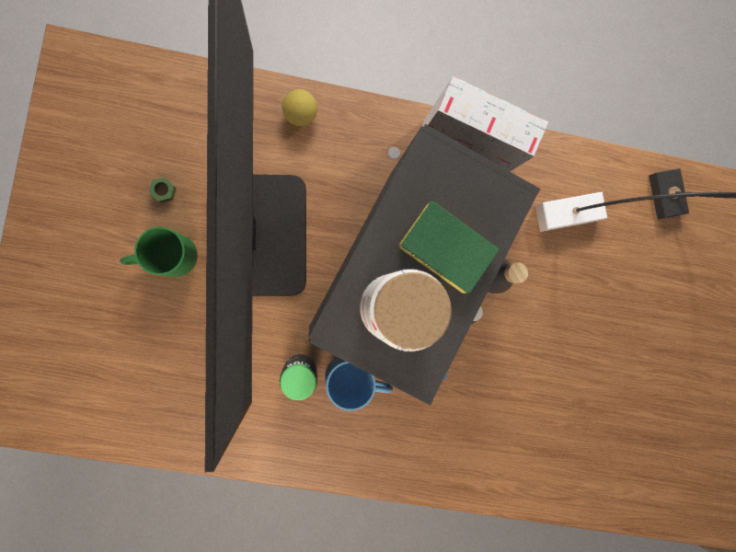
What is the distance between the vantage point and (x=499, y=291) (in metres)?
0.900

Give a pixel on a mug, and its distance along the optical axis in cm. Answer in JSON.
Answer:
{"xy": [351, 385], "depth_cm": 101.4}

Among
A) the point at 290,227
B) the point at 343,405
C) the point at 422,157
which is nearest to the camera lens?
the point at 422,157

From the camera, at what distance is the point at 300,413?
100.7 centimetres

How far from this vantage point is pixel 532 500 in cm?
104.5

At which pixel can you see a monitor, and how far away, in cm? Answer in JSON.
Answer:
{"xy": [235, 228], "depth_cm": 66.6}

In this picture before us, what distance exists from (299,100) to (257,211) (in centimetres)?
20.7

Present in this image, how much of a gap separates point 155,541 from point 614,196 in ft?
5.324

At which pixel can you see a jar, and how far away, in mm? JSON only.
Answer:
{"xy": [298, 377], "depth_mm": 871}

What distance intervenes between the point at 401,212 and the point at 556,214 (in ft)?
1.376

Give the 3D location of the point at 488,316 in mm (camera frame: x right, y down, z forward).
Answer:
(226, 75, 1049)

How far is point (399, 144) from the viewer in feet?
3.421

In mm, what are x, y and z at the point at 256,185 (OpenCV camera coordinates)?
(-202, -163, 1003)

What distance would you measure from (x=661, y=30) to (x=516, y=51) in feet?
1.755

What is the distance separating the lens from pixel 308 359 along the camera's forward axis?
3.163 ft

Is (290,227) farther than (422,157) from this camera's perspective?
Yes

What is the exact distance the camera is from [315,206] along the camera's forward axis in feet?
3.355

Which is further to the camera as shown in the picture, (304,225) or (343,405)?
(304,225)

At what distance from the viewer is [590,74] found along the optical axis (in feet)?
6.273

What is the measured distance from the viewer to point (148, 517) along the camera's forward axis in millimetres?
1716
